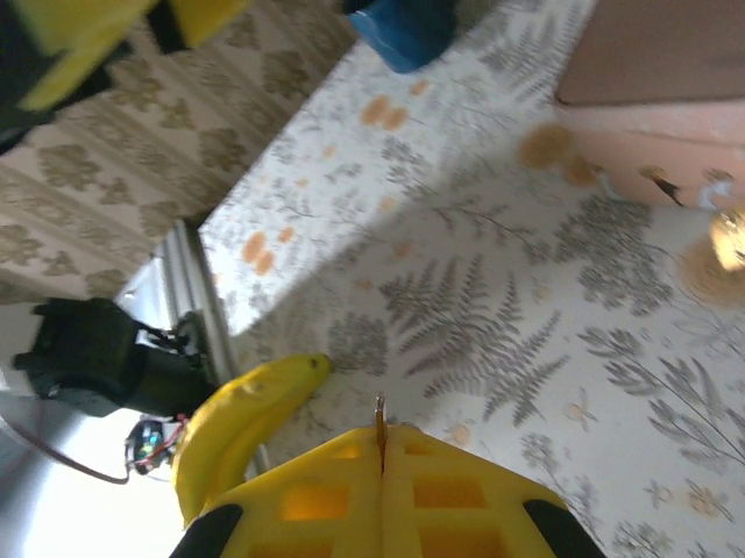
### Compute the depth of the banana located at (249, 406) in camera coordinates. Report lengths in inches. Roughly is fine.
Around 13 inches.

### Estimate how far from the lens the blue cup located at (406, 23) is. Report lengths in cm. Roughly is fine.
Around 42 centimeters.

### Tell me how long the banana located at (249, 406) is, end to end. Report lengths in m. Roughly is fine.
Around 0.13 meters.

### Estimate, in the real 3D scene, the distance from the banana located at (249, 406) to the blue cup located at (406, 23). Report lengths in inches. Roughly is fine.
Around 14 inches.

